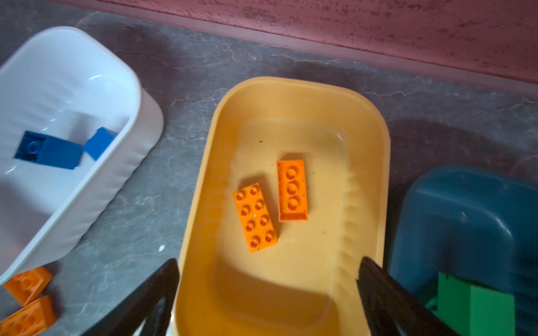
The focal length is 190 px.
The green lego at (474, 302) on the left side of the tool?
No.
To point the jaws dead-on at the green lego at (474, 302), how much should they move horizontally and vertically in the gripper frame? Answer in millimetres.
It's 167 millimetres right and 72 millimetres down in the gripper's frame.
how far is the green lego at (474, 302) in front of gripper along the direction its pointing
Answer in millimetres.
I'd say 24 millimetres.
